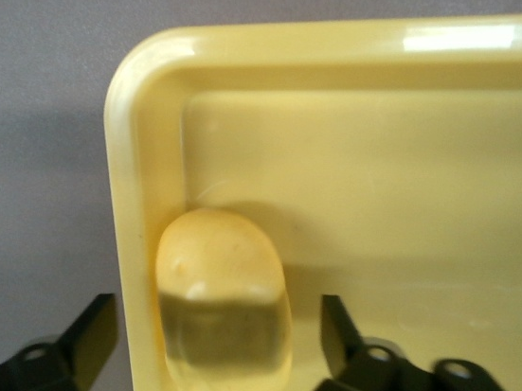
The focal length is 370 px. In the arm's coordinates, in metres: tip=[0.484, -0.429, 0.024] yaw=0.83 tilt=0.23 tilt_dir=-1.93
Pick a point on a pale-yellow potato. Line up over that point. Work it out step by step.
Pale-yellow potato: pixel (221, 311)
Going straight down, the gripper lands at: (219, 320)
Error right in the picture ≈ 0.004 m
Error up in the picture ≈ 0.009 m
Picture right, in the arm's axes = (cos(yaw), sin(yaw)) = (cos(0.83), sin(0.83)) = (0.675, 0.738)
Picture up, in the arm's axes = (-sin(yaw), cos(yaw)) = (-0.738, 0.675)
Move = error right × picture right + error up × picture up = 0.004 × (0.675, 0.738) + 0.009 × (-0.738, 0.675) = (-0.004, 0.009) m
Goal = tip + move = (0.484, -0.429) + (-0.004, 0.009) = (0.480, -0.420) m
Length of the move = √((-0.004)² + 0.009²) = 0.010 m
Lined up already (within 0.02 m)? 0.010 < 0.02, so yes
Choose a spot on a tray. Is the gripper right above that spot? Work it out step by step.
Tray: pixel (363, 178)
Going straight down, the gripper lands at: (219, 320)
Error right in the picture ≈ 0.063 m
Error up in the picture ≈ 0.062 m
Picture right, in the arm's axes = (cos(yaw), sin(yaw)) = (cos(0.83), sin(0.83)) = (0.675, 0.738)
Picture up, in the arm's axes = (-sin(yaw), cos(yaw)) = (-0.738, 0.675)
Move = error right × picture right + error up × picture up = 0.063 × (0.675, 0.738) + 0.062 × (-0.738, 0.675) = (-0.003, 0.088) m
Goal = tip + move = (0.484, -0.429) + (-0.003, 0.088) = (0.481, -0.341) m
Length of the move = √((-0.003)² + 0.088²) = 0.088 m
Lined up (within 0.02 m)? 0.088 ≥ 0.02, so no
